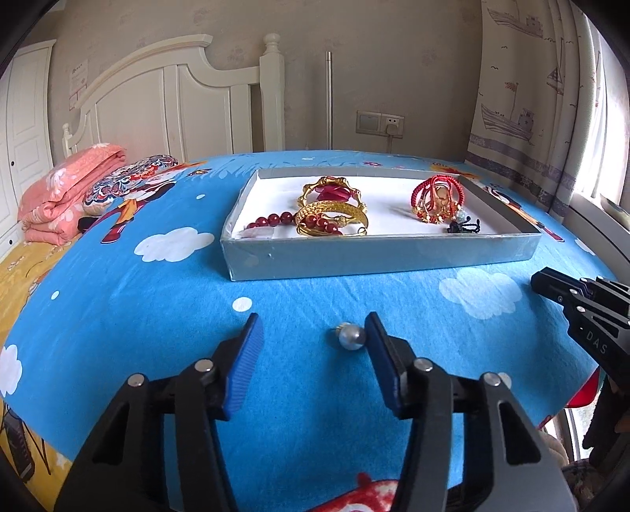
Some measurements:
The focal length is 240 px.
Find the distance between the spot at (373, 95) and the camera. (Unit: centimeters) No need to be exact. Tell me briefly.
The spot at (373, 95) is at a depth of 70 cm.
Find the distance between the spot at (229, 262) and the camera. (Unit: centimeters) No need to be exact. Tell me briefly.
The spot at (229, 262) is at a depth of 15 cm.
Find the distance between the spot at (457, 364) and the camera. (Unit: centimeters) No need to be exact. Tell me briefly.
The spot at (457, 364) is at a depth of 11 cm.
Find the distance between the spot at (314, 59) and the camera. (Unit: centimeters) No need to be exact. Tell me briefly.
The spot at (314, 59) is at a depth of 64 cm.
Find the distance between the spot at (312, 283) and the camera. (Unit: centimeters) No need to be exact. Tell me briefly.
The spot at (312, 283) is at a depth of 16 cm.
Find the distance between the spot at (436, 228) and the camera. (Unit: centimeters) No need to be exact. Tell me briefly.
The spot at (436, 228) is at a depth of 22 cm.
